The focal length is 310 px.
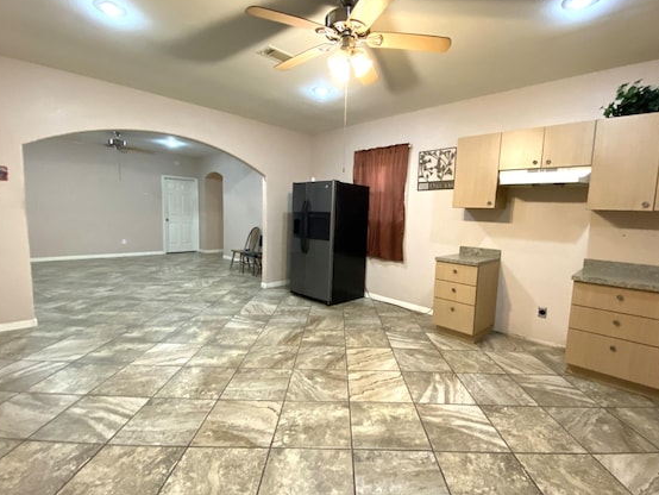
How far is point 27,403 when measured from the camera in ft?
7.09

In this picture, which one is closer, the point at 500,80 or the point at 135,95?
the point at 500,80

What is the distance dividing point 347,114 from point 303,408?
384 cm

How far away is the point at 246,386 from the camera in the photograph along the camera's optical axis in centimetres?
238

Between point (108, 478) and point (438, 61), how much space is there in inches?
144

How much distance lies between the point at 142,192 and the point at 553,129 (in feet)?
29.6

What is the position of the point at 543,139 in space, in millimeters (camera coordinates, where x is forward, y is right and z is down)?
(2766, 1994, -1002)

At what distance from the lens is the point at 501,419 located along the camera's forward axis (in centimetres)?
198

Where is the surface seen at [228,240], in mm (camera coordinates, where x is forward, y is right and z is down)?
(8481, -2700, -175)

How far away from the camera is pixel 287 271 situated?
18.5 ft

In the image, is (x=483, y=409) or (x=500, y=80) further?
(x=500, y=80)

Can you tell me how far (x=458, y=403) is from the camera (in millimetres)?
2151

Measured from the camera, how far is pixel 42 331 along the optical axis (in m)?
3.37

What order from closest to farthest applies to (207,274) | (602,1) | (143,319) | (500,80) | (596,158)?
(602,1) → (596,158) → (500,80) → (143,319) → (207,274)

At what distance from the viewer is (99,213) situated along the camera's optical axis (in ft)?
25.7

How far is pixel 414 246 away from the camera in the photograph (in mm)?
4269

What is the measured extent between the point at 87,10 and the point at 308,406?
3239 mm

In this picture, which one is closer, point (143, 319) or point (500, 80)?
point (500, 80)

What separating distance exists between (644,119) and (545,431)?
95.8 inches

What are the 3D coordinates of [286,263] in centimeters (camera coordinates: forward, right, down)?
(562, -77, 29)

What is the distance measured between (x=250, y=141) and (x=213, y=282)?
2619 mm

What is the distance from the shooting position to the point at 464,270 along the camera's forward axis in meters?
3.17

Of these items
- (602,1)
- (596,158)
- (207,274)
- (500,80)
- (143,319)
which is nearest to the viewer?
(602,1)
